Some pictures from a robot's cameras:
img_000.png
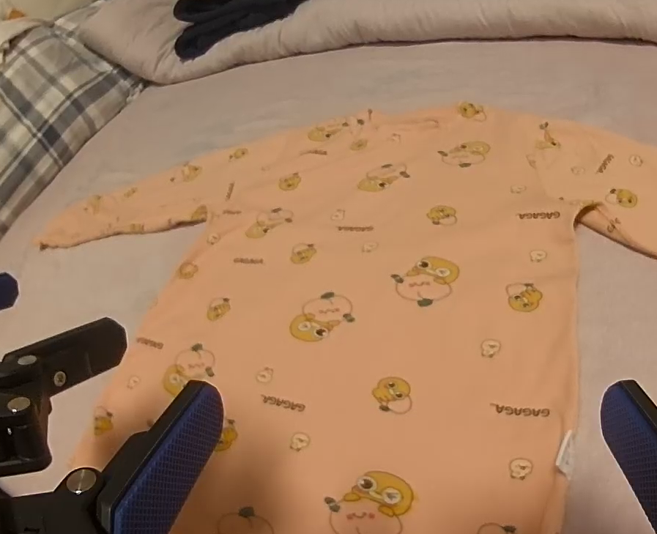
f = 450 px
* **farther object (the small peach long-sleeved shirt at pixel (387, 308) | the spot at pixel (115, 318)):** the spot at pixel (115, 318)
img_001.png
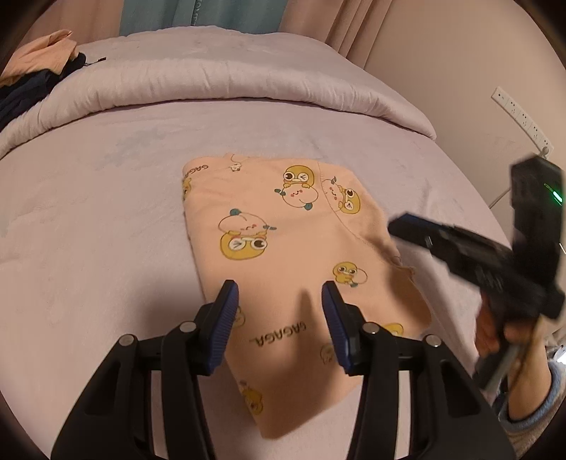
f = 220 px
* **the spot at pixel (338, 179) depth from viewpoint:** 20.1 cm
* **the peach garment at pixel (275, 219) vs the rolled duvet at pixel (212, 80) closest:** the peach garment
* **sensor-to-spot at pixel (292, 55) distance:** 46.8 cm
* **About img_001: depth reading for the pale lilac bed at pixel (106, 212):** 14.1 cm
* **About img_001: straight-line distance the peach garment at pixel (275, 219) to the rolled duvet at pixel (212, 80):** 26.4 cm
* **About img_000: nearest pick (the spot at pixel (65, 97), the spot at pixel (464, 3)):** the spot at pixel (464, 3)
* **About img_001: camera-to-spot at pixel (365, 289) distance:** 15.0 cm
